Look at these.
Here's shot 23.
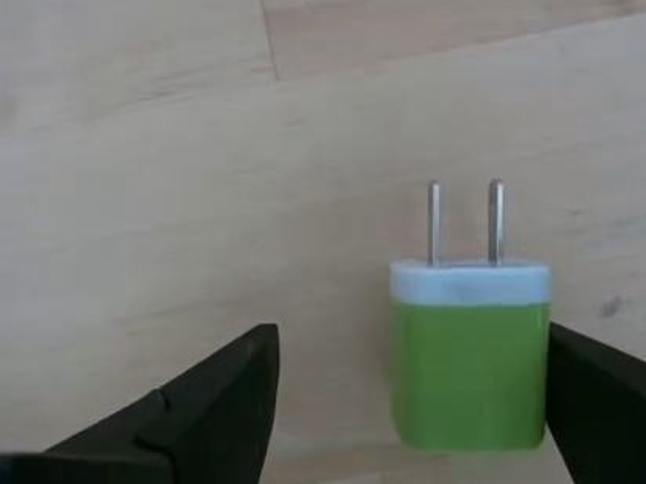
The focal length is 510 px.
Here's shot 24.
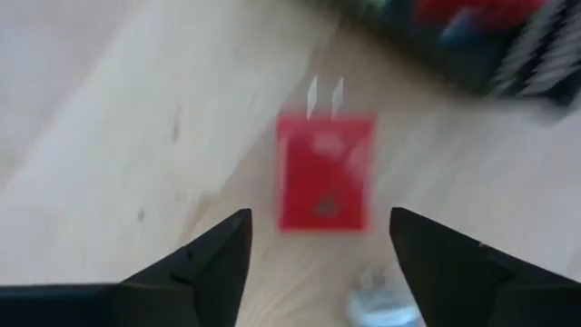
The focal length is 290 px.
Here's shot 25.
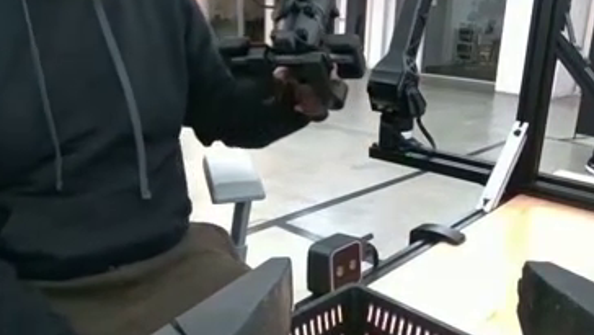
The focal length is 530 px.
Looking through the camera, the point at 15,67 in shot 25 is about 454 millimetres away.
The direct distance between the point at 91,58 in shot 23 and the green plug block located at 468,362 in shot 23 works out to 107 millimetres.
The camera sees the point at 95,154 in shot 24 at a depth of 159 millimetres.
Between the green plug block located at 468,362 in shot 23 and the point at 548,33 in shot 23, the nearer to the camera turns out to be the green plug block located at 468,362 in shot 23.
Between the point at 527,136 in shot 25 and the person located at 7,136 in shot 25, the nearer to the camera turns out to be the person located at 7,136 in shot 25.
